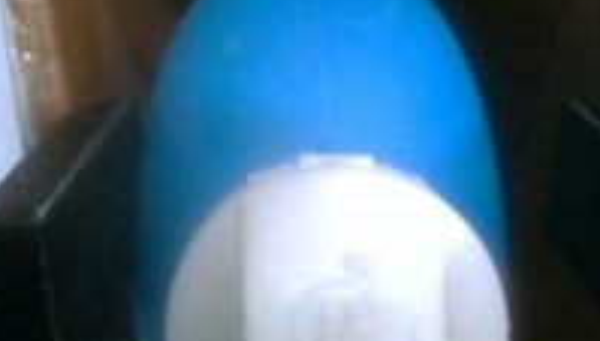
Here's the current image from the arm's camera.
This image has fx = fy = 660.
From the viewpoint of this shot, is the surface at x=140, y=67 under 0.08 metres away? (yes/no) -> no
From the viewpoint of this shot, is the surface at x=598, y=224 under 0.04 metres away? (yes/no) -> no
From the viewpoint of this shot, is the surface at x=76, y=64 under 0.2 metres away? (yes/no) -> yes
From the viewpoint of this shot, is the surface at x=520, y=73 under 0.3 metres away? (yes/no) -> yes
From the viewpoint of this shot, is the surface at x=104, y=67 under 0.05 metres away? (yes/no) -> no
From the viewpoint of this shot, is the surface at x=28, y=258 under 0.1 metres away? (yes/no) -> yes
